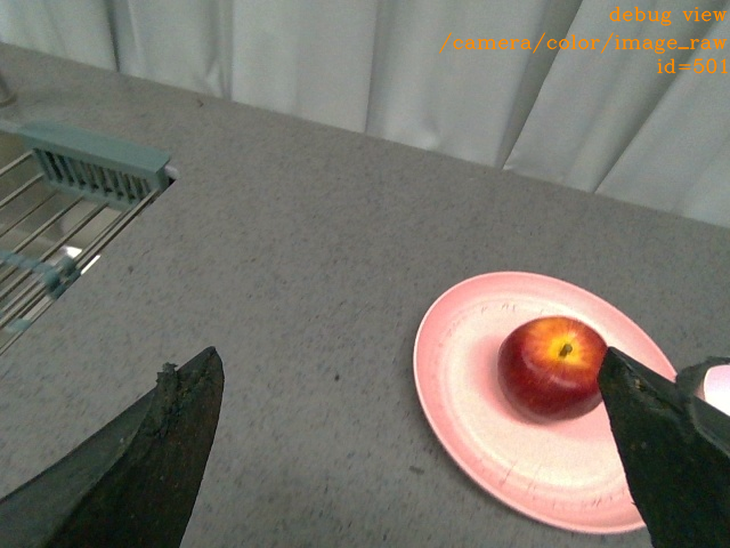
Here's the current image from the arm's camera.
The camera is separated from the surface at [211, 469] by 12.6in.
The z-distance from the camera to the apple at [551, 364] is 12.6in.
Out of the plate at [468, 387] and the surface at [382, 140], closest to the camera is the plate at [468, 387].
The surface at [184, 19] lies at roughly 24.4in from the camera.
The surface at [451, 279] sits 18.6in from the camera.
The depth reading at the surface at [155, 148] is 22.5in.
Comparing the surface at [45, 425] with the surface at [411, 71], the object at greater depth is the surface at [411, 71].
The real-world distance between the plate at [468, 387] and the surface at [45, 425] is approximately 12.8in.
